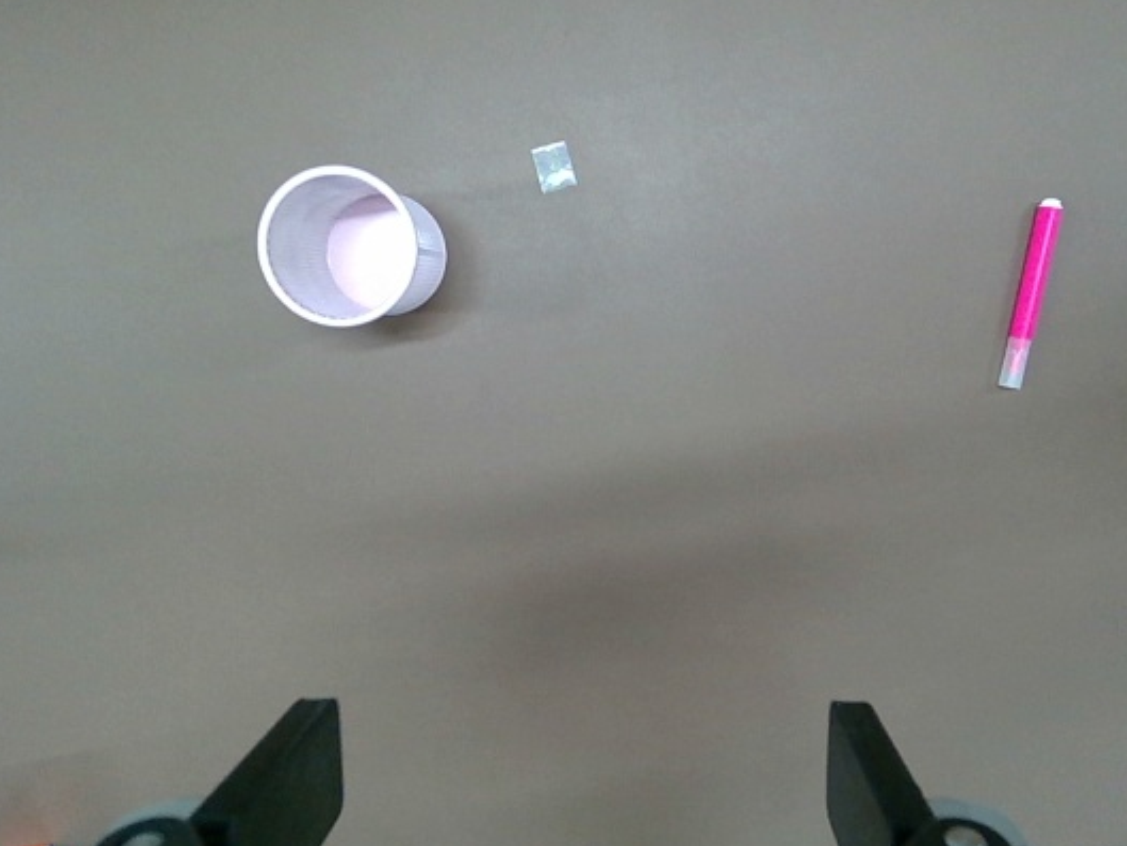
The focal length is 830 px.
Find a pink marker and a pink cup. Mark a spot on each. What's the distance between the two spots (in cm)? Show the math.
Pink marker: pixel (1032, 293), depth ≈ 56.5 cm
Pink cup: pixel (350, 246), depth ≈ 54.9 cm
Gap across the image ≈ 46.3 cm
Depth gap = 56.5 - 54.9 = 1.6 cm
Straight-line distance = sqrt(gap across the image^2 + depth gap^2) = sqrt(46.3^2 + 1.6^2) = 46.3 cm
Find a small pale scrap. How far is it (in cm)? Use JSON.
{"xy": [554, 165], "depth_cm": 55.3}
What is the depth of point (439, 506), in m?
0.585
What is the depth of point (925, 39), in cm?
54.6
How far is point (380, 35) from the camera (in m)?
0.539
